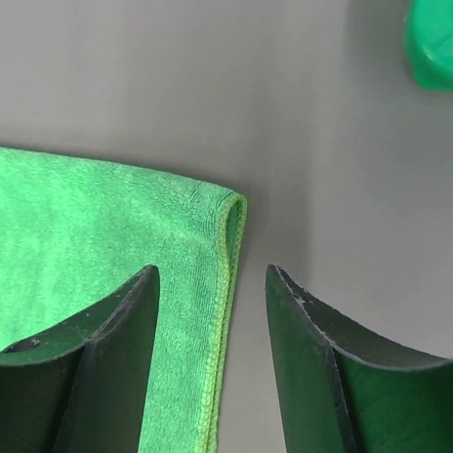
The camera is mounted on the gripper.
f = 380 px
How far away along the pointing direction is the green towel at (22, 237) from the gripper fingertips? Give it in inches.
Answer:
2.0 inches
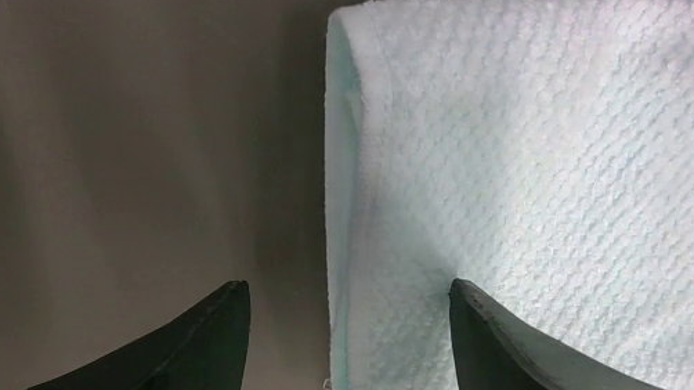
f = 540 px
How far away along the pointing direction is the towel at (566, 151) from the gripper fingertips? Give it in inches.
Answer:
1.0 inches
